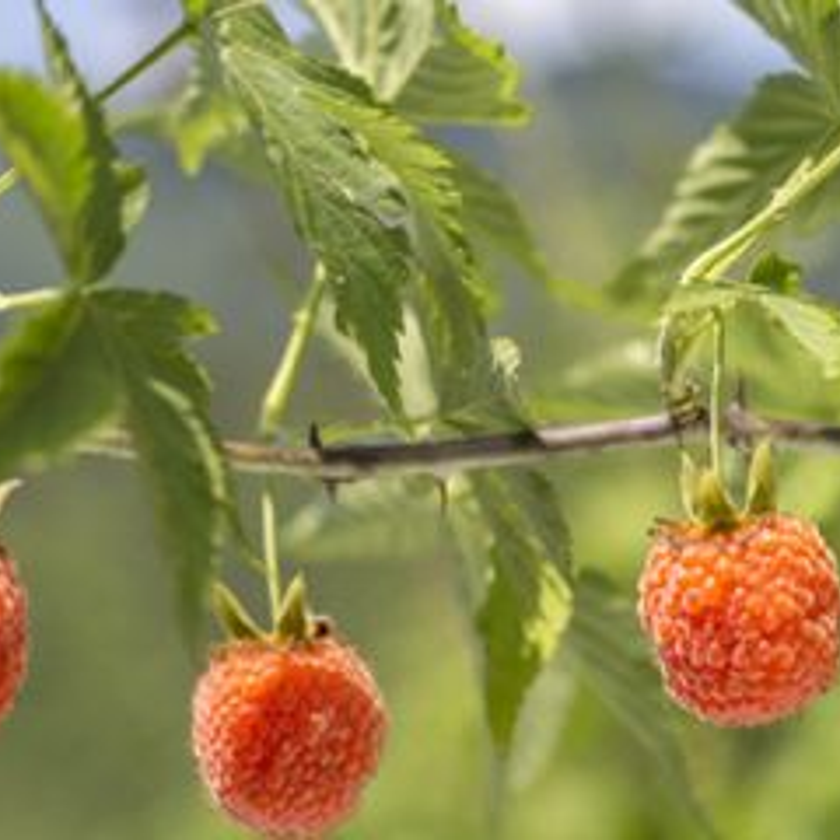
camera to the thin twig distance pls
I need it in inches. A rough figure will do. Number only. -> 12
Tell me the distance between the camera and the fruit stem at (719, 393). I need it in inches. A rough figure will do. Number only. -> 12
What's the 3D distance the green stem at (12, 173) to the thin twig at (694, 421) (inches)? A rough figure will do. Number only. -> 3
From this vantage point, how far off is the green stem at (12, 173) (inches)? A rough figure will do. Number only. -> 10
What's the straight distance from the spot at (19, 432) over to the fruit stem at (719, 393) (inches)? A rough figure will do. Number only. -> 3
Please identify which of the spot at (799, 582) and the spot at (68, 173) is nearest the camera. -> spot at (68, 173)
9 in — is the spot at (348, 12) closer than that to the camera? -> No
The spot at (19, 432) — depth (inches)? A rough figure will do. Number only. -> 9
